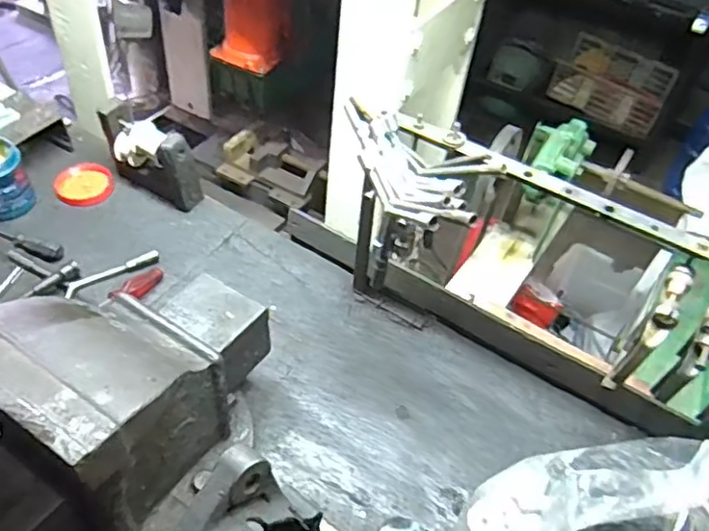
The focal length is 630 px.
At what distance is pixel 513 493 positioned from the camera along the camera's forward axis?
54.8cm

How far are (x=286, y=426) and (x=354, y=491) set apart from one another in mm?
119

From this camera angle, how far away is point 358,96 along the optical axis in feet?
3.157

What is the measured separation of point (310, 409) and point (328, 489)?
0.108 m

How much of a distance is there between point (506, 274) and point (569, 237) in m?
1.249

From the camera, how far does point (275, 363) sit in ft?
2.824

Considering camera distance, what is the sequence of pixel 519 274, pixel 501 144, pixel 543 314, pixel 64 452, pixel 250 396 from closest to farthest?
pixel 64 452
pixel 250 396
pixel 501 144
pixel 519 274
pixel 543 314

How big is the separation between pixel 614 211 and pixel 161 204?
2.361 ft

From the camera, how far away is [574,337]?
6.173ft

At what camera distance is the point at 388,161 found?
0.705m

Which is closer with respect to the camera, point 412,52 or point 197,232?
point 412,52

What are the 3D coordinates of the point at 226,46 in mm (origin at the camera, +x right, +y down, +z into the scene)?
(-238, -408, 1174)

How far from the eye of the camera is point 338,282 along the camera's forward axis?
3.214 feet

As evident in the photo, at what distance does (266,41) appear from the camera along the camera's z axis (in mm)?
1170

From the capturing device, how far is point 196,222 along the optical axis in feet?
3.395

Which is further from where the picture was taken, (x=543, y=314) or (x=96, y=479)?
(x=543, y=314)

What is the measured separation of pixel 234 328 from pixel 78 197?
0.505 m

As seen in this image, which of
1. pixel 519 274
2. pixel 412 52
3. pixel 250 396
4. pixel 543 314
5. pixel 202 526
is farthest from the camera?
pixel 543 314

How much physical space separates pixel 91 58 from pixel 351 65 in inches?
24.30

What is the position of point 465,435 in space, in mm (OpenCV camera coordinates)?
(144, 221, 811)

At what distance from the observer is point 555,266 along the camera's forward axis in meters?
1.847

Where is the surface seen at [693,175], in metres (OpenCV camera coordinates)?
(0.767, -0.203, 1.444)

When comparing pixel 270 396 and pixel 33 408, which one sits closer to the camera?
pixel 33 408
